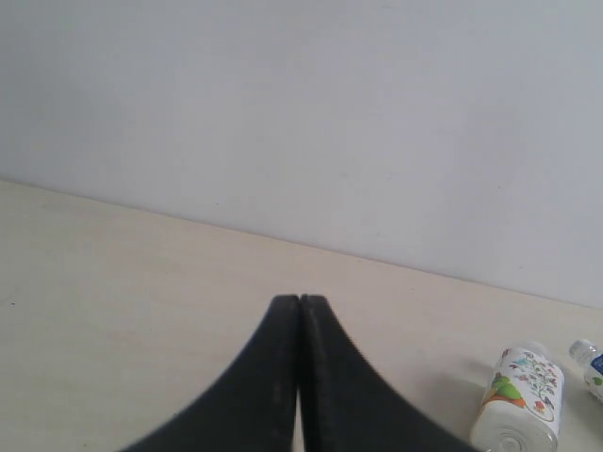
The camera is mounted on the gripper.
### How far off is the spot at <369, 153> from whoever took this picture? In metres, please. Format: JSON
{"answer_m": 0.647}

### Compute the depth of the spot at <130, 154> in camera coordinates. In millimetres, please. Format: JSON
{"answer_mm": 638}

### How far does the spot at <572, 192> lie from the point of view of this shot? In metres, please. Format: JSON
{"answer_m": 0.685}

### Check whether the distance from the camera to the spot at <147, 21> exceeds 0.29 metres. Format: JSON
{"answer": true}

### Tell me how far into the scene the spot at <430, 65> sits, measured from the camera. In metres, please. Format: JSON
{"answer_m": 0.598}

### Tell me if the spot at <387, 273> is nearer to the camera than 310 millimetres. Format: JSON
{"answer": false}

